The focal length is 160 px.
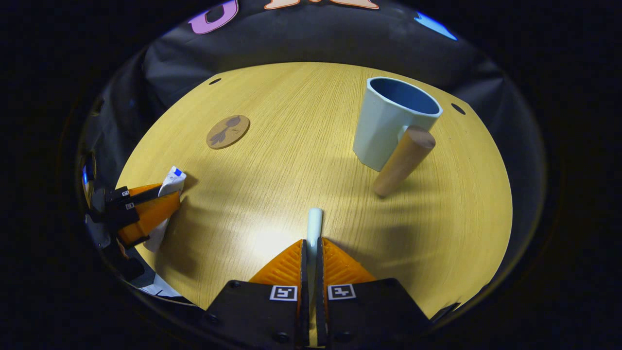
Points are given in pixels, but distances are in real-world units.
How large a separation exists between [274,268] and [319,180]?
11.3cm

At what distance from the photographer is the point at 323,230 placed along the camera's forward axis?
0.476 ft

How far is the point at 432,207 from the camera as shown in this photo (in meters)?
0.143

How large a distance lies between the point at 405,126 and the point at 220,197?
213 millimetres

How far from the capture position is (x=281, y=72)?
0.342 meters

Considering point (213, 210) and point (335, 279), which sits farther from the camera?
point (213, 210)

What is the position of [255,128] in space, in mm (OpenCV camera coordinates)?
(-88, -91, 222)

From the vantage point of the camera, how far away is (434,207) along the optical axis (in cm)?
14.3

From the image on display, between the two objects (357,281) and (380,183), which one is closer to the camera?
(357,281)

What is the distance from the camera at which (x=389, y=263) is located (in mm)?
121

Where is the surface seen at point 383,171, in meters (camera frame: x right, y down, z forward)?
(0.061, -0.007, 0.122)

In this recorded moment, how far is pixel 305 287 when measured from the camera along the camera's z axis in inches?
2.72

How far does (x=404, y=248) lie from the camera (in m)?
0.126

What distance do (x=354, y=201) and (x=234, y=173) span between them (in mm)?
150

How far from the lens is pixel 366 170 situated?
175 mm

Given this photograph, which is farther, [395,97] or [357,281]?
[395,97]

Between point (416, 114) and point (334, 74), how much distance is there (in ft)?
1.103

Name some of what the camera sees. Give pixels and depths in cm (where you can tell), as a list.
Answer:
- coaster [228, 131]: 21.9 cm
- tube [172, 182]
- toothbrush [315, 224]: 14.3 cm
- cup [388, 121]: 10.9 cm
